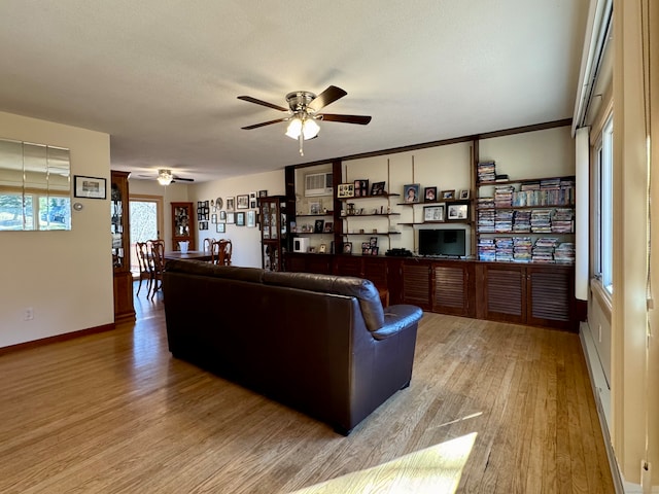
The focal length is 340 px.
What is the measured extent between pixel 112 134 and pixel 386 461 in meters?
4.53

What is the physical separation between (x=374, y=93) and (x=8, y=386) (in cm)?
381

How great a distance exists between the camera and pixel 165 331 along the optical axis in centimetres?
410

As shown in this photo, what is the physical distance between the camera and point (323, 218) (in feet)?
20.8

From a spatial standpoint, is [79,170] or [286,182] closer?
[79,170]

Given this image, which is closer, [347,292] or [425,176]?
[347,292]

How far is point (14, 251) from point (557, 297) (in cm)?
583

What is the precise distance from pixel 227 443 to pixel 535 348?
2.95 m

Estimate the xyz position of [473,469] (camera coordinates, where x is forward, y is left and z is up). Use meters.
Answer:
(1.70, -0.71, -1.11)

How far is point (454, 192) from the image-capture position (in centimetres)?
473

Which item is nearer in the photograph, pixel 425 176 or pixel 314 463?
pixel 314 463

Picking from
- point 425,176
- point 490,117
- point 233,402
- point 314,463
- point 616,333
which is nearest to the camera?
point 616,333

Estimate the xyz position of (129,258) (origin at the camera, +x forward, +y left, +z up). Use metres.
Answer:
(4.72, 2.77, -0.16)

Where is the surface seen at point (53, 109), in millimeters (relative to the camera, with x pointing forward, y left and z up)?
(3301, 2668, 1327)

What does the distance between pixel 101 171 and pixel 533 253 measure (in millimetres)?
5256

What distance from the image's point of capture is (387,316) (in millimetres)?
2334

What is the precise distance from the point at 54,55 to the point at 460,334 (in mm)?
4287

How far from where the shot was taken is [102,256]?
13.6 feet

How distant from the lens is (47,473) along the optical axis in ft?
5.55

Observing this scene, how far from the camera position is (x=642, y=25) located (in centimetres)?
113

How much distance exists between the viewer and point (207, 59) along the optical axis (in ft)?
7.86

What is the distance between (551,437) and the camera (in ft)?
6.34

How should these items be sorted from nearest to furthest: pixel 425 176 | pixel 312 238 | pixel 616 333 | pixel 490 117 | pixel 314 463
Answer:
1. pixel 616 333
2. pixel 314 463
3. pixel 490 117
4. pixel 425 176
5. pixel 312 238
